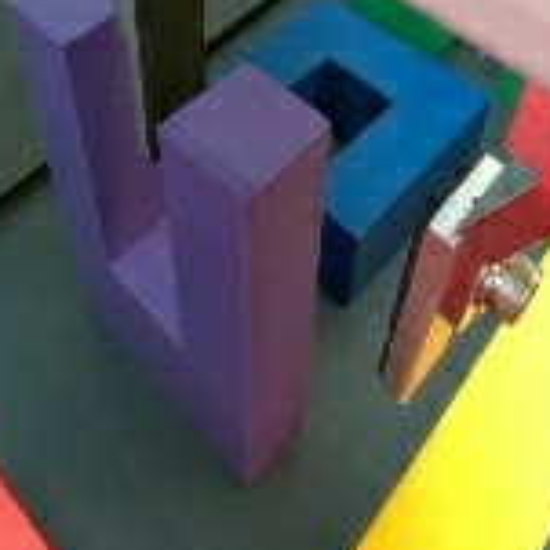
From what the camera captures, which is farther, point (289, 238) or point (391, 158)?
point (391, 158)

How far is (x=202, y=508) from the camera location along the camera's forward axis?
0.19 meters

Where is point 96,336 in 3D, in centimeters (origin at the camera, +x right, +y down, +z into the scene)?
(-7.3, 1.9, 23.0)

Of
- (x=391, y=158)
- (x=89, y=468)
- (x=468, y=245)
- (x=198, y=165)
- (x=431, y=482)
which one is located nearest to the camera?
(x=468, y=245)

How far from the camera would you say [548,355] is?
0.613 feet

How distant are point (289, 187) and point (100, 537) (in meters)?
0.11

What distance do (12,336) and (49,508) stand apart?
0.210 ft

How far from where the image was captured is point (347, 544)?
188 millimetres

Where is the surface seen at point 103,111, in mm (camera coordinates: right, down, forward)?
(-52, -37, 175)

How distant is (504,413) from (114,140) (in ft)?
0.45

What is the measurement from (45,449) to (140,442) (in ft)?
0.11

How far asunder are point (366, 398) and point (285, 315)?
0.229 feet

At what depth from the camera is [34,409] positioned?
0.690 feet

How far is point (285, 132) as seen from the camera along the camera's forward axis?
13.9 centimetres

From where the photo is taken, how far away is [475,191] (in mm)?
113

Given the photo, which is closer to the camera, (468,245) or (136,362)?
(468,245)

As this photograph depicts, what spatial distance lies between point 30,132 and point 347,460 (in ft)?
0.62

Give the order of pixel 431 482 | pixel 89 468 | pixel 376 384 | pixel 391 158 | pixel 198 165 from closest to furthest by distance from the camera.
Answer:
pixel 198 165
pixel 431 482
pixel 89 468
pixel 376 384
pixel 391 158

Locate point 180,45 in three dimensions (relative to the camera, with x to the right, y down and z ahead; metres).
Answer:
(-0.028, -0.051, 0.174)

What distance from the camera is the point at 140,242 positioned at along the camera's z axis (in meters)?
0.21

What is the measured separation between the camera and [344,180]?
0.24 m

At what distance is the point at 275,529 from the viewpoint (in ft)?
0.62

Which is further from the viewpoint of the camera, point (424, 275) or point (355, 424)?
point (355, 424)
